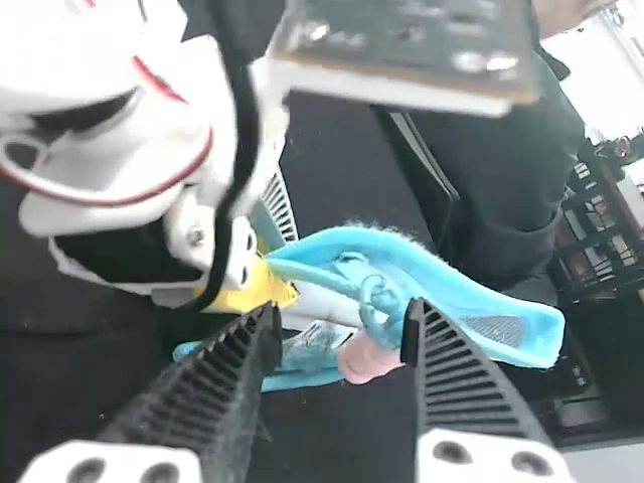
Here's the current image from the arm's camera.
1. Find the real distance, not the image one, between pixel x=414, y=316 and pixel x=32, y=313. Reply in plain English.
The distance of pixel x=414, y=316 from pixel x=32, y=313 is about 23 centimetres.
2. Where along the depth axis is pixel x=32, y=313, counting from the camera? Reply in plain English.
Looking through the camera, pixel x=32, y=313 is about 25 centimetres away.
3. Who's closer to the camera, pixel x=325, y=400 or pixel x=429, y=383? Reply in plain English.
Between pixel x=325, y=400 and pixel x=429, y=383, the lens is nearest to pixel x=429, y=383.
